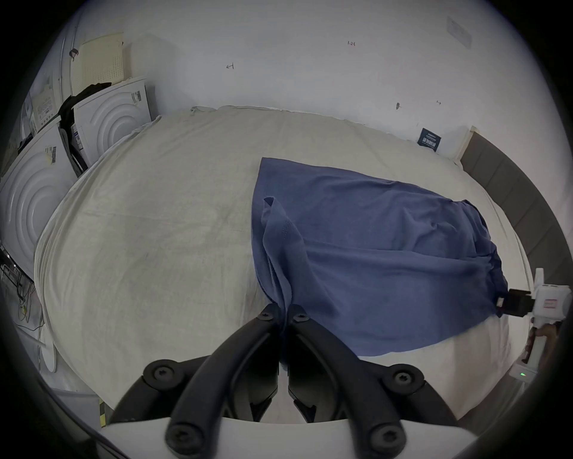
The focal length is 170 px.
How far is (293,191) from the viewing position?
26.7cm

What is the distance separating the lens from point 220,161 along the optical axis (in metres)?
0.33

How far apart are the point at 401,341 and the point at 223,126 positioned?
68.7cm

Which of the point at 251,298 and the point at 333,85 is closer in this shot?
the point at 251,298

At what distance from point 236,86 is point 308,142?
0.76 meters

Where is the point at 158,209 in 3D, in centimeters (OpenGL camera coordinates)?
(-21.7, 3.6, -23.2)

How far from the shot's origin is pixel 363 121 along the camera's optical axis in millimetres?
793

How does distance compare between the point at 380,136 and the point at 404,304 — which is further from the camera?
the point at 380,136

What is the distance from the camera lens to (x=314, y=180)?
0.963 ft

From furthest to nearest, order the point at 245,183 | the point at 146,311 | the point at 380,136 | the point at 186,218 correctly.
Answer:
1. the point at 380,136
2. the point at 245,183
3. the point at 186,218
4. the point at 146,311

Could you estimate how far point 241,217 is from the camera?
0.23 metres

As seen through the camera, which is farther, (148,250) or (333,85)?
(333,85)

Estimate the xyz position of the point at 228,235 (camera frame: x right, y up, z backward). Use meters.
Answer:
(-0.076, -0.006, -0.214)

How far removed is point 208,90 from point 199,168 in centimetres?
91.0

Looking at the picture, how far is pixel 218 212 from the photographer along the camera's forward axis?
236mm

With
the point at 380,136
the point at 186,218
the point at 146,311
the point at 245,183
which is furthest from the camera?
the point at 380,136

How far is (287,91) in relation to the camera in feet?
2.42

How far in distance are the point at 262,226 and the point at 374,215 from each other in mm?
175

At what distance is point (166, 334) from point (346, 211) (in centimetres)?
28.5

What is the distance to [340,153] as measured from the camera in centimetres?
40.0

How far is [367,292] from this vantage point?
17.1 centimetres

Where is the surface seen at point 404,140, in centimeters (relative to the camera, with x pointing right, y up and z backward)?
(66.4, 50.5, -72.0)

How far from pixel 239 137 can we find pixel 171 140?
0.23 metres
